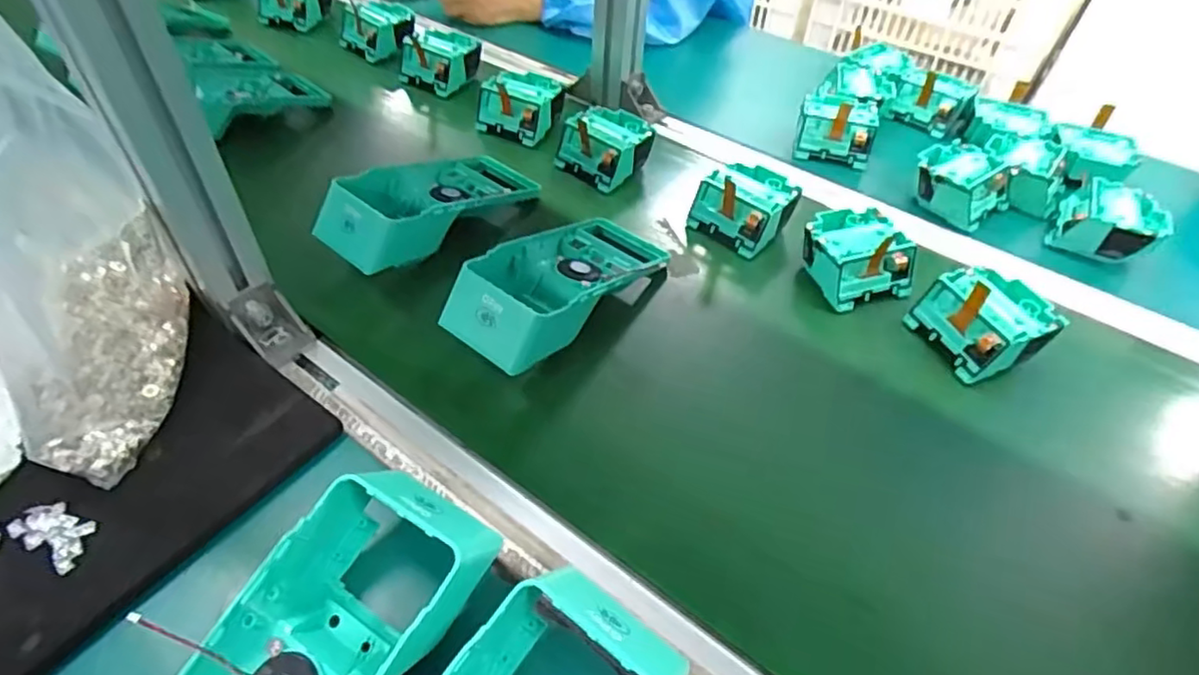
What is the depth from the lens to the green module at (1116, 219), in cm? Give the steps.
Edge pixels: (1057, 205), (1169, 236)
Physical size parallel to the image plane ≈ 10.4 cm
Size in pixels = √((1169 - 1057)² + (236 - 205)²) = 116 px
Focal length ≈ 640 px
Distance from the camera = focal length · physical size / size in pixels = 640 · 10.4 / 116 = 57.4 cm
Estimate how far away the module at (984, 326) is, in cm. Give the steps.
Edge pixels: (940, 274), (1025, 360)
Physical size parallel to the image plane ≈ 9.2 cm
Size in pixels = √((1025 - 940)² + (360 - 274)²) = 121 px
Distance from the camera = focal length · physical size / size in pixels = 640 · 9.2 / 121 = 48.7 cm
